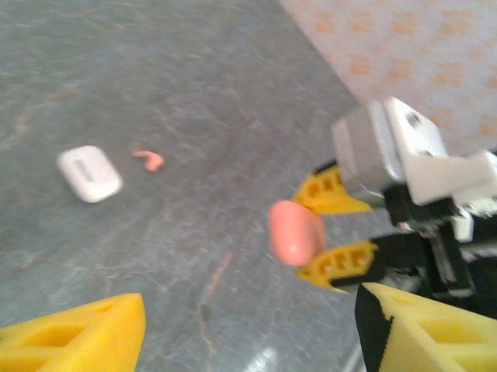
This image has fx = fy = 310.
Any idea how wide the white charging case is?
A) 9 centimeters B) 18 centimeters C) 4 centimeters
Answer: C) 4 centimeters
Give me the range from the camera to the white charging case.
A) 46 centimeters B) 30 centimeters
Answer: B) 30 centimeters
